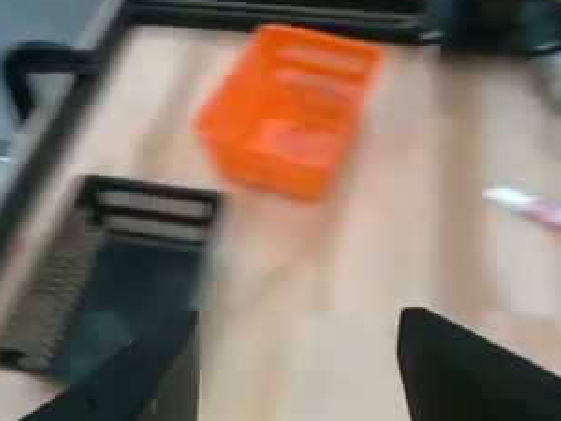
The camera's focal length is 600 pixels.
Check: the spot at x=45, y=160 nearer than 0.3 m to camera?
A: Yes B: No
B
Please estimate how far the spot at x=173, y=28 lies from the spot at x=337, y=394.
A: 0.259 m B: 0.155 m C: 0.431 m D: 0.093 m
C
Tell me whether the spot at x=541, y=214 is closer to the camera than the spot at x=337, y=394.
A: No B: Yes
A
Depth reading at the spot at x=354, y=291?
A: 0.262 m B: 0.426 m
B
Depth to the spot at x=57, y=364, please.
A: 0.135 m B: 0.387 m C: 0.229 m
B
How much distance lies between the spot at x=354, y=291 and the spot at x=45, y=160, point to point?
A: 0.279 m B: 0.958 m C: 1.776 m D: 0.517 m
A
